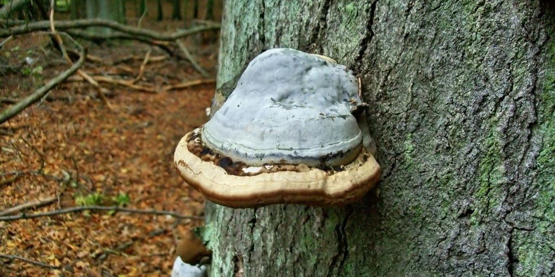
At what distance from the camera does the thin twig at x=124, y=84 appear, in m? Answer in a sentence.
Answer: From the viewpoint of this photo, the thin twig at x=124, y=84 is 3.43 m away.
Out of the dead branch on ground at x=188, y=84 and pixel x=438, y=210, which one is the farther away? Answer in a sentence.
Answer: Given the dead branch on ground at x=188, y=84 and pixel x=438, y=210, the farther one from the lens is the dead branch on ground at x=188, y=84.
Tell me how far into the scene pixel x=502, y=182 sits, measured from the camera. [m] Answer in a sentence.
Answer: The camera is separated from pixel x=502, y=182 by 1.57 m.
